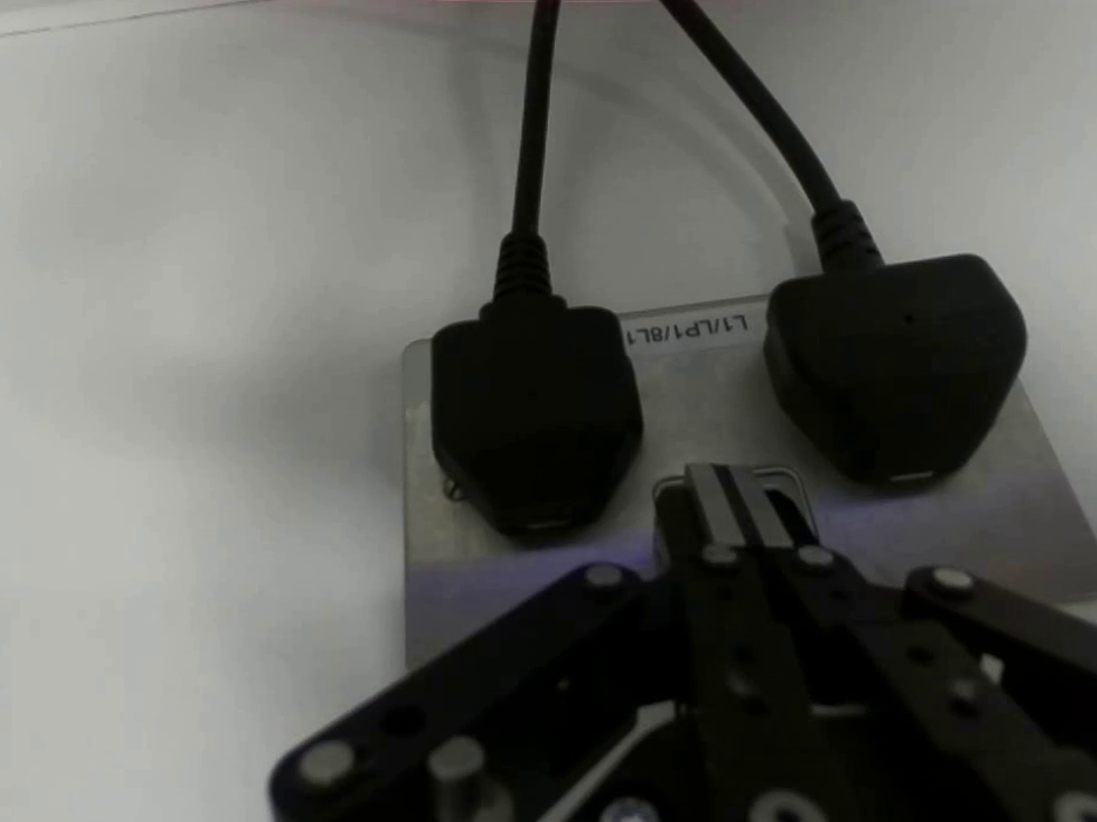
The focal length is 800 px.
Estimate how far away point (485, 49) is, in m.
0.268
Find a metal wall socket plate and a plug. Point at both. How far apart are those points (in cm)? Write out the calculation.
Metal wall socket plate: at (994, 523), depth ≈ 17.4 cm
Plug: at (895, 344), depth ≈ 16.7 cm
Gap in the image plane ≈ 4.5 cm
Depth gap = 17.4 - 16.7 = 0.7 cm
Distance = √(gap in the image plane² + depth gap²) = √(4.5² + 0.7²) = 4.6 cm
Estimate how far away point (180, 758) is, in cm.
16.4
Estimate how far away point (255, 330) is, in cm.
21.8
